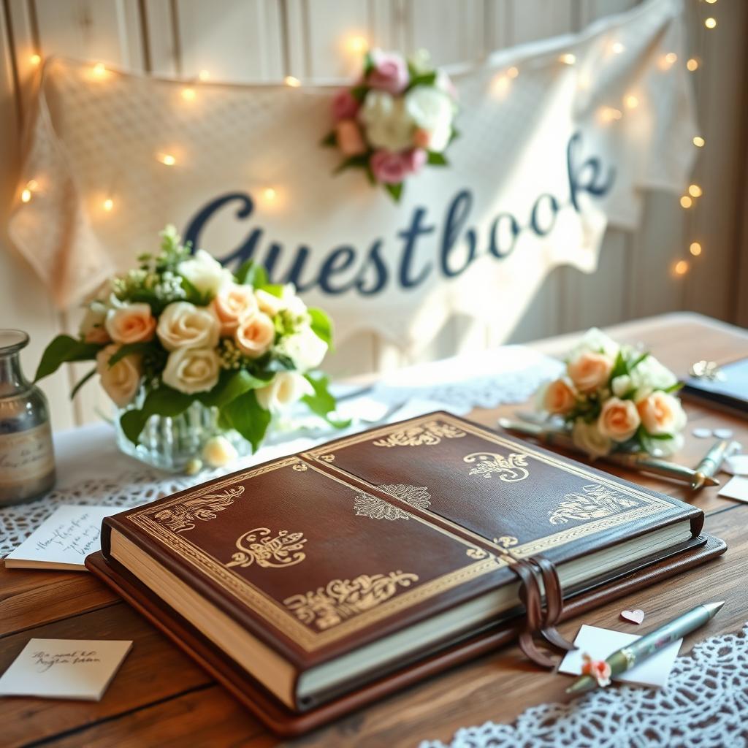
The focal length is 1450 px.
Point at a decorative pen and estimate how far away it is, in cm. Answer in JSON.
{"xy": [614, 457], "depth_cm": 114.4}
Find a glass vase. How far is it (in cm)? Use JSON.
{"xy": [177, 437], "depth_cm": 115.4}
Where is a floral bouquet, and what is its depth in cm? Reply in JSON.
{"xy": [199, 342], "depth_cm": 108.8}
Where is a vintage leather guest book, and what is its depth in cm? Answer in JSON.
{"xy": [387, 561], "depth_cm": 90.2}
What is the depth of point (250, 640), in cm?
86.2
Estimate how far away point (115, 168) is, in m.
1.570
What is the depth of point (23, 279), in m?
1.603
